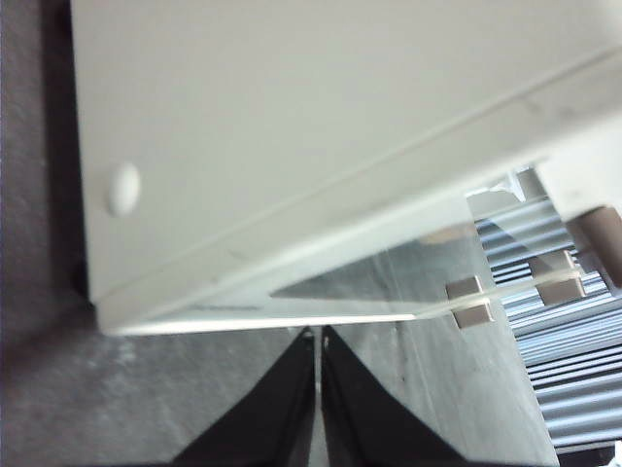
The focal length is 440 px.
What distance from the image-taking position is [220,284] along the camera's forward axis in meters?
0.132

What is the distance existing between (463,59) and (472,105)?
0.036 ft

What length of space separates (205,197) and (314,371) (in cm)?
6.4

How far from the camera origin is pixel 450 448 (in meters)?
0.068

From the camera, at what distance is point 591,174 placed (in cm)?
11.4

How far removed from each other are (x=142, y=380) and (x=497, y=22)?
19.3cm

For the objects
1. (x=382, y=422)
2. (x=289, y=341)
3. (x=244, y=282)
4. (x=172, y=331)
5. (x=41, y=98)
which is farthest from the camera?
(x=289, y=341)

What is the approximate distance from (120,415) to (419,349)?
0.359 meters

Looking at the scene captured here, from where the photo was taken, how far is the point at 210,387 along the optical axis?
22.9cm

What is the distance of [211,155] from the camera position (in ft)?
0.445

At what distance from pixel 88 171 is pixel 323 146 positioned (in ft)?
0.354

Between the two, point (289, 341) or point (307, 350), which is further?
point (289, 341)

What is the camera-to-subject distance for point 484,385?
2.070ft

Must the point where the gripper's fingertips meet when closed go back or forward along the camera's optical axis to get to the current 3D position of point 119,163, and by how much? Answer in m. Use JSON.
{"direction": "forward", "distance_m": 0.029}

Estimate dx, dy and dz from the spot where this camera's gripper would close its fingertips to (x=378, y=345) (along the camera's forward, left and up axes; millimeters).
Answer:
(276, -56, -76)

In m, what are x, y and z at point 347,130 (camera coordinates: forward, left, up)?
(0.110, -0.007, 0.026)

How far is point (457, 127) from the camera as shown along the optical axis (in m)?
0.095

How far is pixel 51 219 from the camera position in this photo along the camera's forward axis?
0.193 meters

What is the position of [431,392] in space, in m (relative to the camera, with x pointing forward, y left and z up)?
(0.468, -0.120, -0.168)

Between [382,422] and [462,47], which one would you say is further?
[462,47]

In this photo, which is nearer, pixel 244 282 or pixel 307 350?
pixel 307 350

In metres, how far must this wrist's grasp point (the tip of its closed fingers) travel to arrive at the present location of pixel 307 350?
0.032

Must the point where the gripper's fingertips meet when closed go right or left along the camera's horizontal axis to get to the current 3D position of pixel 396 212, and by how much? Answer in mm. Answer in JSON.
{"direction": "right", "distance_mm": 19}

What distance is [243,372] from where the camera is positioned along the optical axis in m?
0.253

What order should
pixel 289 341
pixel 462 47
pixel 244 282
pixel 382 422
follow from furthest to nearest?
pixel 289 341 > pixel 244 282 > pixel 462 47 > pixel 382 422

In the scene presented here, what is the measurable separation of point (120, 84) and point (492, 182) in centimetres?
14.2

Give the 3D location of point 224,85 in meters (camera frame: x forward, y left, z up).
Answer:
(0.138, 0.029, 0.046)
